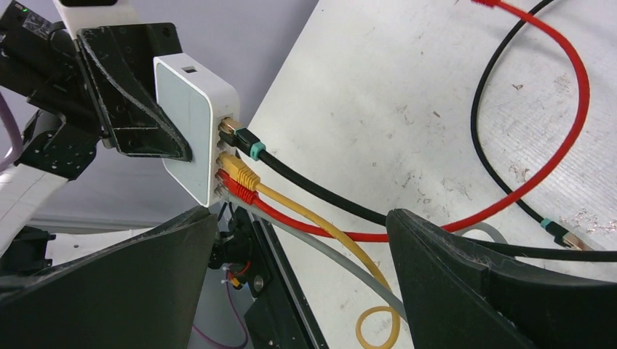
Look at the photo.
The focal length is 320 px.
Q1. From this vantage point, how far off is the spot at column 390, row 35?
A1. 0.49 m

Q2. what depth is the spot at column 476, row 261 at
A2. 0.08 m

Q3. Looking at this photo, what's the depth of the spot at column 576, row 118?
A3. 0.30 m

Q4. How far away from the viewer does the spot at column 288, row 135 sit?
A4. 0.64 m

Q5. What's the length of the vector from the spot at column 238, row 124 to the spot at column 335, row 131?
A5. 0.35 m

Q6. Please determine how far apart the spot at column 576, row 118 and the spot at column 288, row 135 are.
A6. 0.45 m

